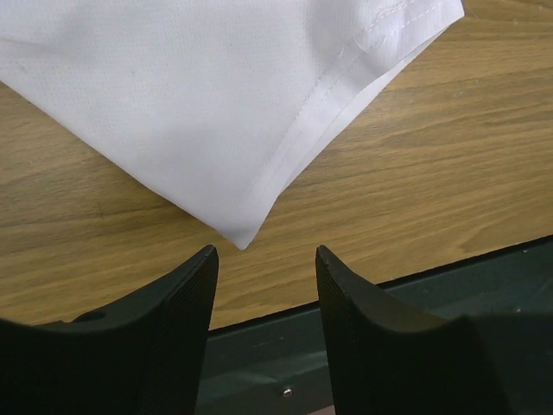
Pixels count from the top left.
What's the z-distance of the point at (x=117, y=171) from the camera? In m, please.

Approx. 0.153 metres.

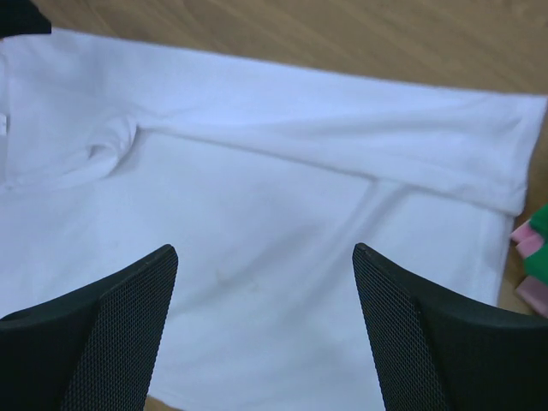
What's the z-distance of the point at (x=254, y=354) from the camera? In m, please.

Approx. 0.299 metres.

